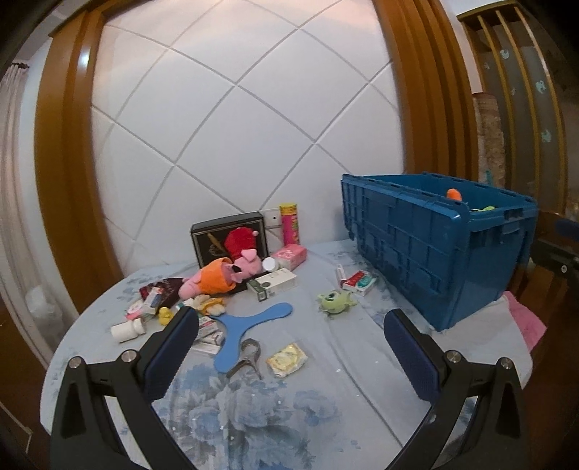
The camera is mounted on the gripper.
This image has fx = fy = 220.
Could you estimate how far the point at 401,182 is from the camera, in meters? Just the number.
0.802
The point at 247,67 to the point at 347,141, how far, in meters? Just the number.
0.545
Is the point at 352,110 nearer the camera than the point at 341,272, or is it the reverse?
point at 341,272
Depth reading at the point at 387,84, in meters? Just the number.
0.779
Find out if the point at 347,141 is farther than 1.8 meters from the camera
no
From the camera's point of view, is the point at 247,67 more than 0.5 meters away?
yes
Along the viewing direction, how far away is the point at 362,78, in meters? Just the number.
0.763
